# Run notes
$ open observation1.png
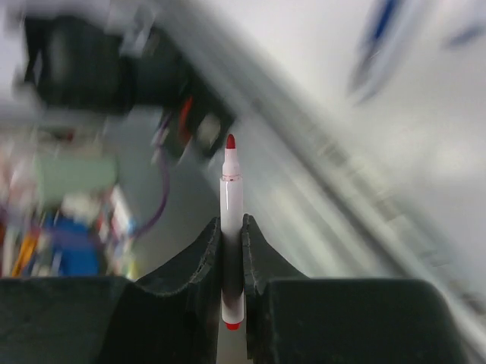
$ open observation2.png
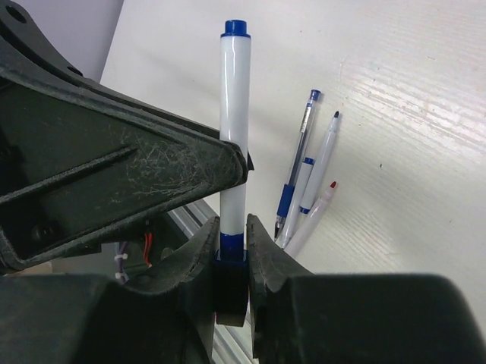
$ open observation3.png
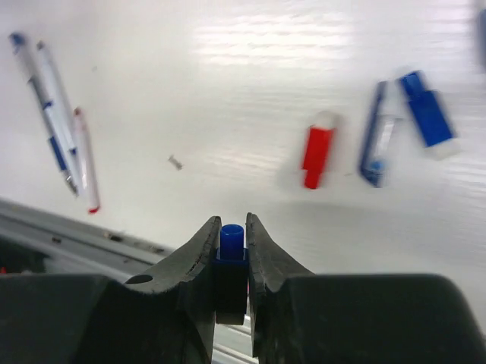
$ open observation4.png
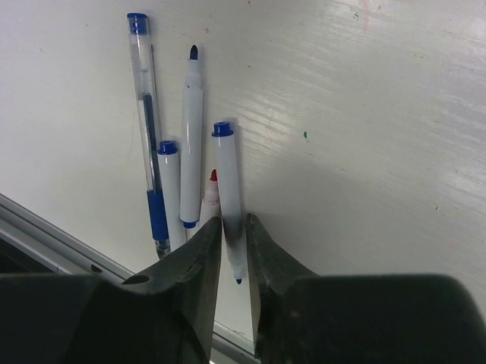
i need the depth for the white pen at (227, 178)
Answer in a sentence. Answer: It's roughly 0.137 metres from the lens.
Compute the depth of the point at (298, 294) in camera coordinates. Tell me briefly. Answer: Roughly 0.033 metres from the viewpoint.
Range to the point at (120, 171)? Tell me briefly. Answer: 0.171 metres from the camera.
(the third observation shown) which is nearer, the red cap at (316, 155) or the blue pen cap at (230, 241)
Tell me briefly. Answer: The blue pen cap, I think.
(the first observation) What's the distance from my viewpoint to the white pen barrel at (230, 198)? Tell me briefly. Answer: Depth: 0.120 metres.
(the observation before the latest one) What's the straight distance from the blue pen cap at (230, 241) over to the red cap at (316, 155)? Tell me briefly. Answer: Approximately 0.067 metres.
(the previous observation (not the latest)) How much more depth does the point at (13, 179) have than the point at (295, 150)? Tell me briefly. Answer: Something like 0.139 metres.
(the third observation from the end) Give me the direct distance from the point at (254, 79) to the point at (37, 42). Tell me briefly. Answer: About 0.208 metres.
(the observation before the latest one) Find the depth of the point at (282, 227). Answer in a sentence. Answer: I'd estimate 0.187 metres.
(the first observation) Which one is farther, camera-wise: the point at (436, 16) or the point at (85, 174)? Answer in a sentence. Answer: The point at (85, 174) is deeper.
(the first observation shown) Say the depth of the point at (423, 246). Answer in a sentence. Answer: The depth is 0.163 metres.
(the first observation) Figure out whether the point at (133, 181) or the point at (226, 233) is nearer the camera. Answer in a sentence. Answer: The point at (226, 233) is closer to the camera.
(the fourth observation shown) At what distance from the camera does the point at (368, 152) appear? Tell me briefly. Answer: Looks like 0.115 metres.
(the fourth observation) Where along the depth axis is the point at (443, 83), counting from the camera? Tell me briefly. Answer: About 0.097 metres from the camera.
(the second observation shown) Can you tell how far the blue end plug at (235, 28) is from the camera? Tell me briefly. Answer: About 0.090 metres from the camera.
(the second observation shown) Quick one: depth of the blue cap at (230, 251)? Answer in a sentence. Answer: I'd estimate 0.110 metres.
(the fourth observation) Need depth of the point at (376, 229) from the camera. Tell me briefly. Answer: 0.125 metres or so.
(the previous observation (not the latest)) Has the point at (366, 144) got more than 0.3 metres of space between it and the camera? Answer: no
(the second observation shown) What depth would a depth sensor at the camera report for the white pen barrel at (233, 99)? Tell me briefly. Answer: 0.095 metres or so.
